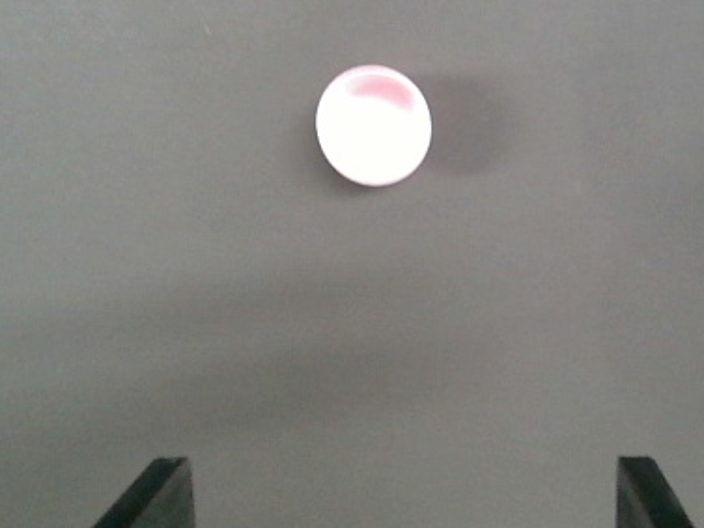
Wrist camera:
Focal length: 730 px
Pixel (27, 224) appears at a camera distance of 616 mm.
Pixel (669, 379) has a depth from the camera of 602 mm.
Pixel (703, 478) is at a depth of 627 mm.
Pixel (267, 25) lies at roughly 548 mm from the camera.
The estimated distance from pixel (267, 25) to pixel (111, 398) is 346 mm.
